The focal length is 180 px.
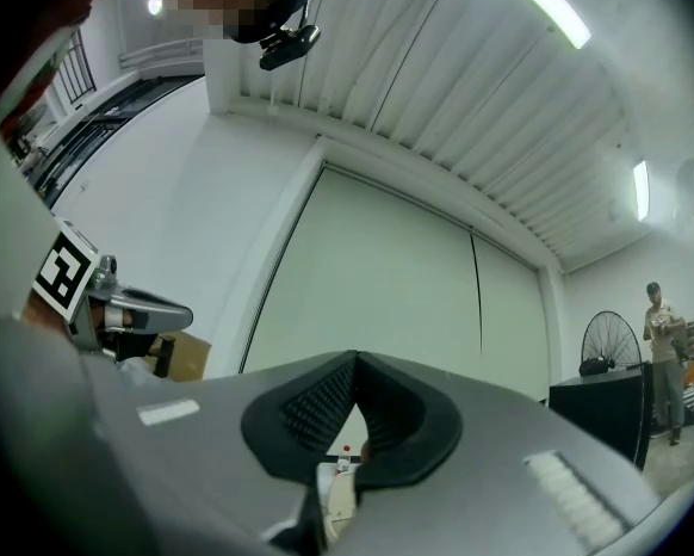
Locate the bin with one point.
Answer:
[332, 492]

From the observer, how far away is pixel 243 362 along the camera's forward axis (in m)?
0.869

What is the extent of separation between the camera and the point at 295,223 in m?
1.195

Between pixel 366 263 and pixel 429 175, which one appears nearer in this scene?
pixel 366 263

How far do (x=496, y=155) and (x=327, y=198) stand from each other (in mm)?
1657

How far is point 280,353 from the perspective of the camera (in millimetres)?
932

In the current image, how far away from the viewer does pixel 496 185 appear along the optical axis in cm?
143.5

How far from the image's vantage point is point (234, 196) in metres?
0.946

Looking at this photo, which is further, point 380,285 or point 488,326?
point 488,326

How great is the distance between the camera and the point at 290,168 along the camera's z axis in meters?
1.114

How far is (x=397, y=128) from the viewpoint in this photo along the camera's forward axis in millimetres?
1244

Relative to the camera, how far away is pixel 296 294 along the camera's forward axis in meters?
1.055

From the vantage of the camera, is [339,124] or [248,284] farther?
[339,124]

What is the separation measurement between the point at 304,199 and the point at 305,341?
99.3 cm

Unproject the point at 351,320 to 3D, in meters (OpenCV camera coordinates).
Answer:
(0.024, 0.259, 1.092)

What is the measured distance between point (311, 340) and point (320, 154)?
132.2cm

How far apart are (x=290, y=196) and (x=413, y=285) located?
104.5 centimetres

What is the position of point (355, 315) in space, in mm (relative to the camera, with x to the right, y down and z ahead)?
(54, 234, 1109)
